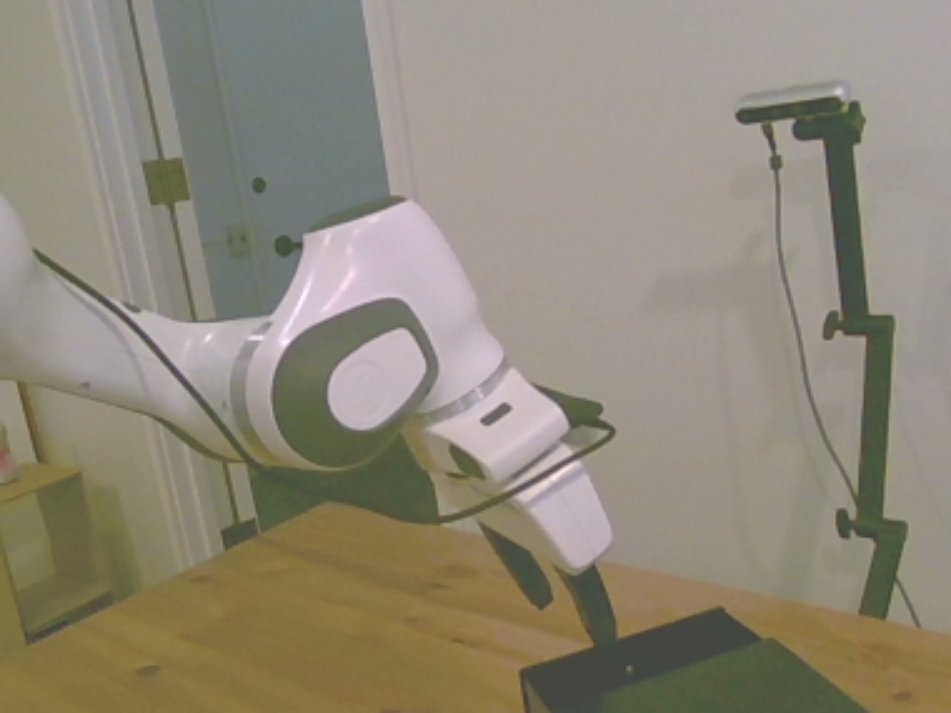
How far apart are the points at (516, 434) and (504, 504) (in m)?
0.07
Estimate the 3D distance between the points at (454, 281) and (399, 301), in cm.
4.7
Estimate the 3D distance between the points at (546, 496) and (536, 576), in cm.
18.8
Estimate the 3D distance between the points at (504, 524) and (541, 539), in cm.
5.6
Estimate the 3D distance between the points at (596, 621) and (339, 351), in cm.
28.1
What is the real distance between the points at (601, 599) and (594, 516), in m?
0.10
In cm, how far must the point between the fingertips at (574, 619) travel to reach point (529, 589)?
4.5
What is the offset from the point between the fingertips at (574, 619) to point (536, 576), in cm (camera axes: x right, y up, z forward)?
-2.7, 2.7, 2.6
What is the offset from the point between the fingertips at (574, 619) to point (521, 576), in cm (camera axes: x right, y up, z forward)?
-3.9, 2.8, 2.0
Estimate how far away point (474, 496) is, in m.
0.70
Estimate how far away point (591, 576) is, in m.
0.67
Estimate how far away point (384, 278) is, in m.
0.58
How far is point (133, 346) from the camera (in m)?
0.59
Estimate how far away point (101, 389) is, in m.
0.58
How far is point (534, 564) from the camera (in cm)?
76.4
